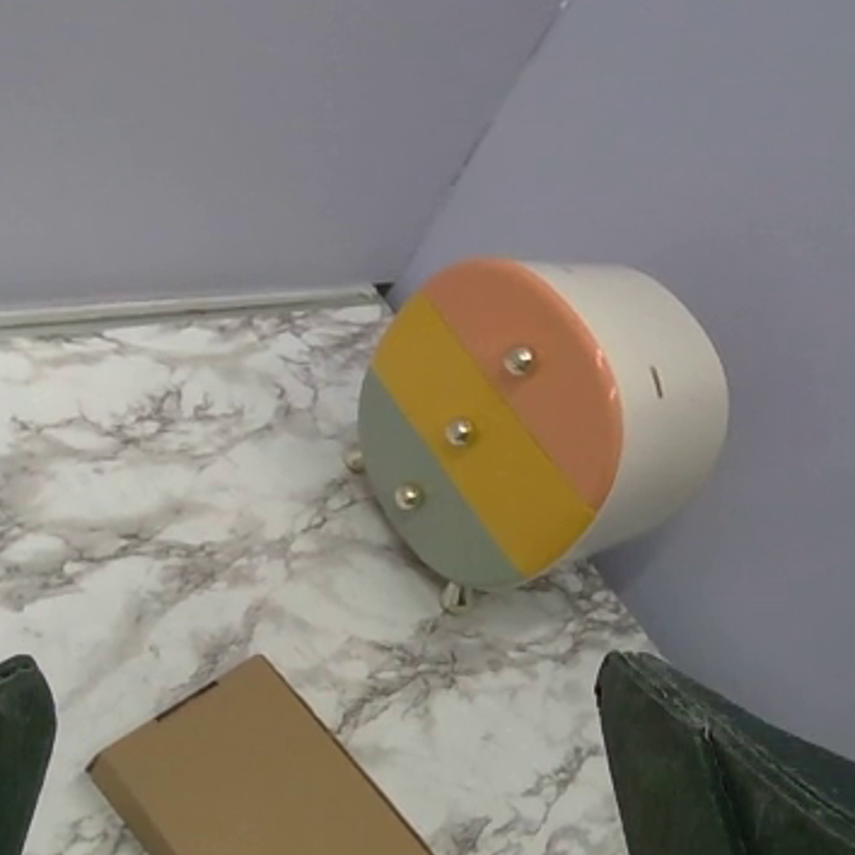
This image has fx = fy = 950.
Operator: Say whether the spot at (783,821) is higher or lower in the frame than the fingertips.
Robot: The spot at (783,821) is lower in the frame.
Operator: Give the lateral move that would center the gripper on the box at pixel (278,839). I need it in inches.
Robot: Best guess: 1.8 inches left.
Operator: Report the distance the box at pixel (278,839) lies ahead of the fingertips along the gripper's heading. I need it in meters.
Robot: About 0.145 meters along the axis.
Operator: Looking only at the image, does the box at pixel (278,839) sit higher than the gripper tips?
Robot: No.
